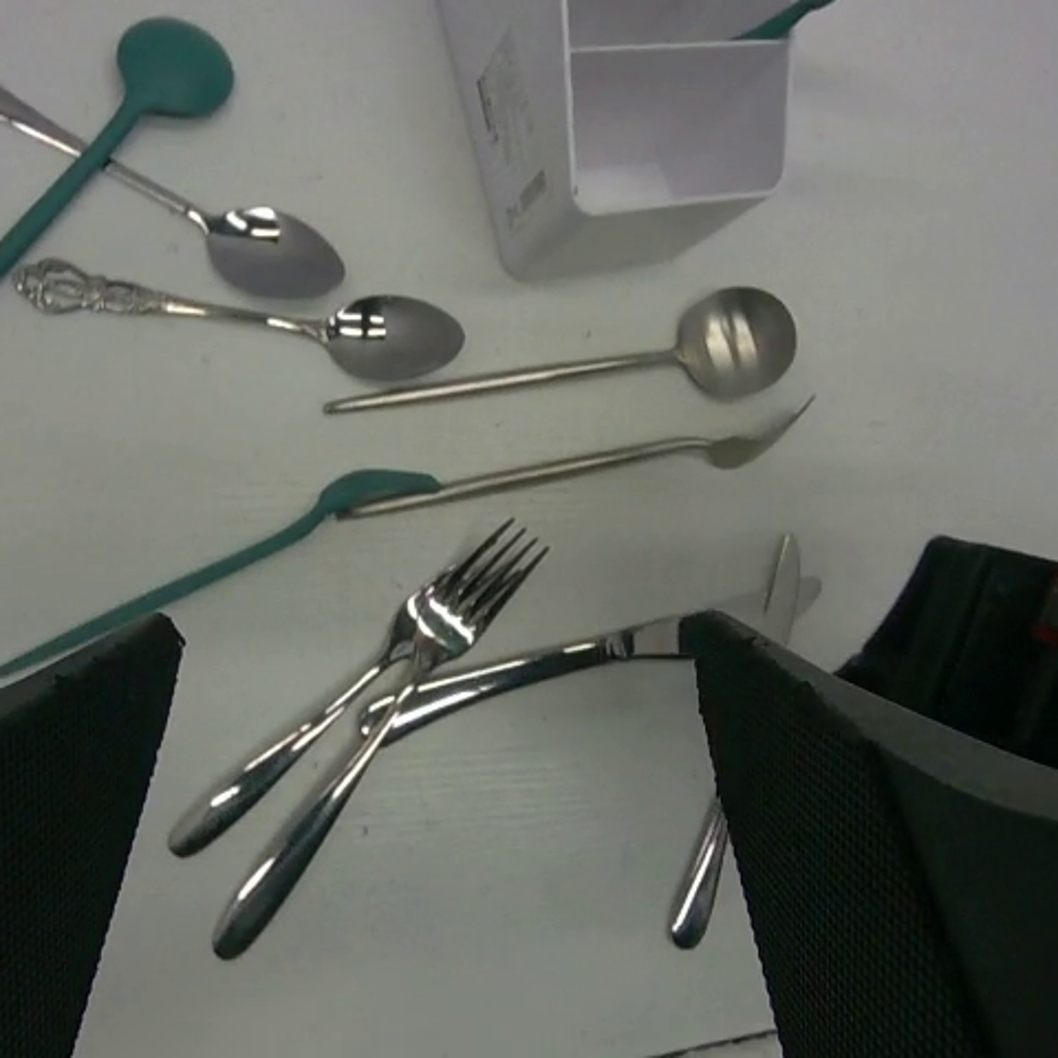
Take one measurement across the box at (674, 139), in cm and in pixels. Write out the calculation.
Real size ≈ 12.5 cm
Endpoints: (472, 139), (785, 139)
Size in the image = 785 − 472 = 313 px
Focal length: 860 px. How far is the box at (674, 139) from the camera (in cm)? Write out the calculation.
Depth = focal length × real size ÷ size in the image = 860 × 12.5 ÷ 313 = 34.3 cm
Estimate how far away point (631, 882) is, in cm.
36.0
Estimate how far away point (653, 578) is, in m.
0.38
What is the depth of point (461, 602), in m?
0.34
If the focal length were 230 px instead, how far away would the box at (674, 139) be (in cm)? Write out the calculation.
Depth = focal length × real size ÷ size in the image = 230 × 12.5 ÷ 313 = 9.2 cm
